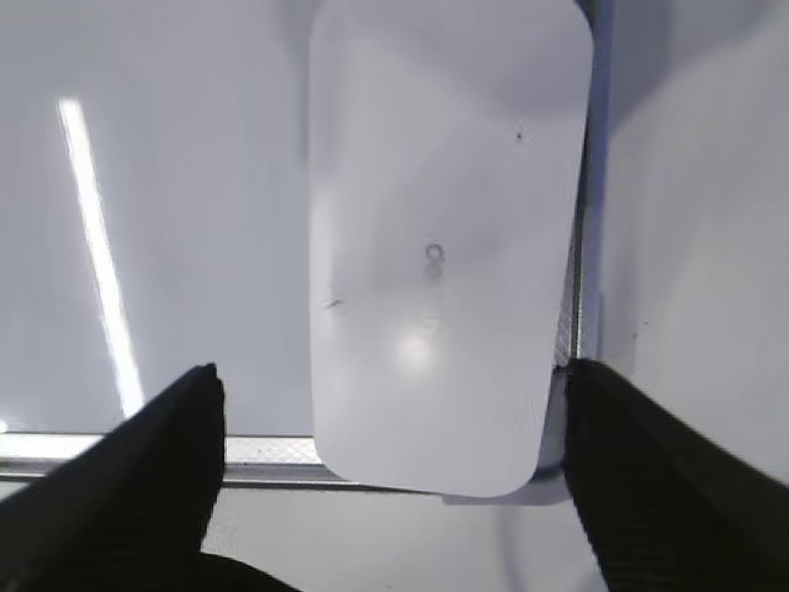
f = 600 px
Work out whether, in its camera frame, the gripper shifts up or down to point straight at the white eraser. up
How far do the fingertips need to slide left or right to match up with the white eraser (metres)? 0.013 to the right
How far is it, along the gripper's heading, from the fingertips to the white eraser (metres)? 0.031
